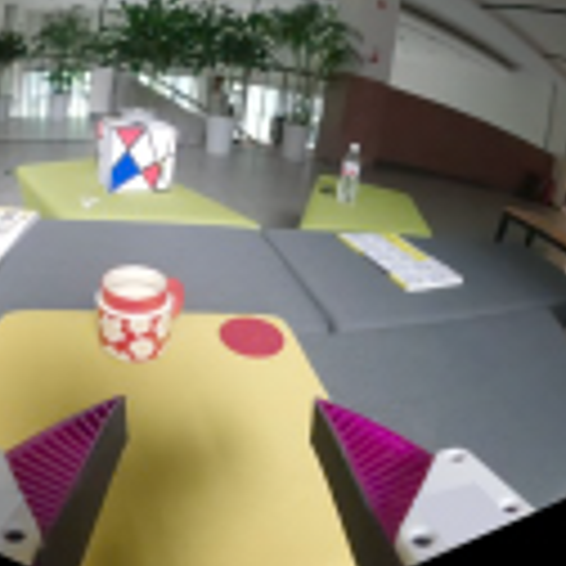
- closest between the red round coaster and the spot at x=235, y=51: red round coaster
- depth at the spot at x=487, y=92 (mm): 8241
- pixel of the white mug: x=137, y=312
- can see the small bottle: yes
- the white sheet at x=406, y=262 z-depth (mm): 1015
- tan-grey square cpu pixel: not found
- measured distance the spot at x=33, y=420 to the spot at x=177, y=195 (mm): 959
